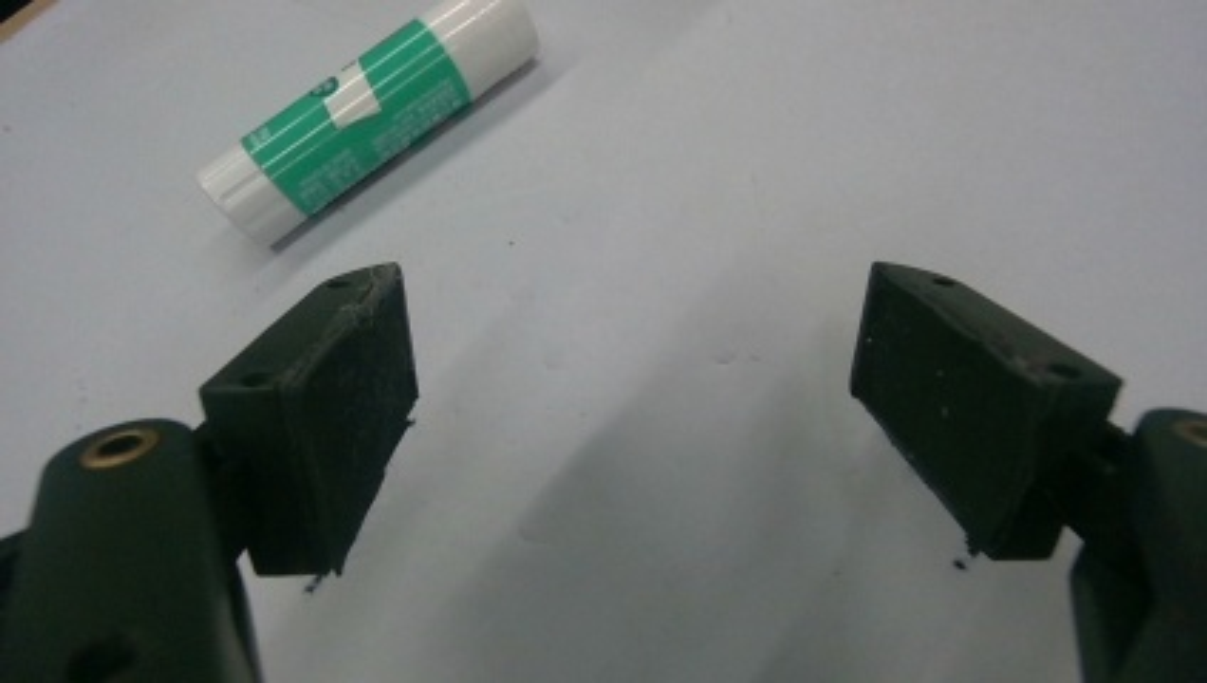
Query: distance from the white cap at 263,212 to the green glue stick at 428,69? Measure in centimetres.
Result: approx. 5.6 cm
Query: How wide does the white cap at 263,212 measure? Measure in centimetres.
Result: approx. 1.4 cm
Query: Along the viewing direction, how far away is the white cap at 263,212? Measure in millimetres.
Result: approx. 157 mm
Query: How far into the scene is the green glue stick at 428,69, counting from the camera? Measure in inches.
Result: approx. 6.4 in
